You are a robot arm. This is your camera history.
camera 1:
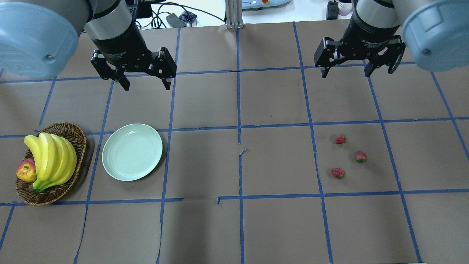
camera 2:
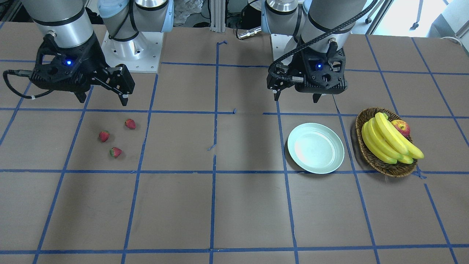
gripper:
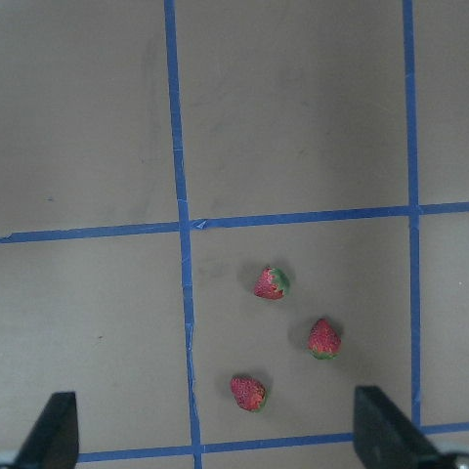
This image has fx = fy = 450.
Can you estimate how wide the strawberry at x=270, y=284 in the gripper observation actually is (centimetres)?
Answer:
3.2
